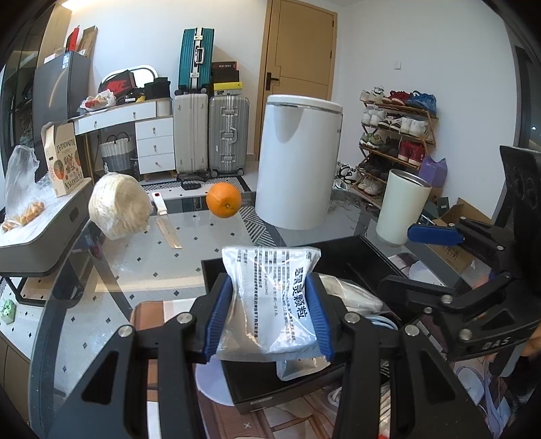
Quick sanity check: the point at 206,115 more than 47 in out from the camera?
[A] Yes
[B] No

[A] Yes

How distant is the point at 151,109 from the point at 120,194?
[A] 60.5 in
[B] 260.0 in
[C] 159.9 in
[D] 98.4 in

[A] 60.5 in

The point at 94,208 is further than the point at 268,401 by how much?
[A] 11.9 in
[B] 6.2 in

[B] 6.2 in

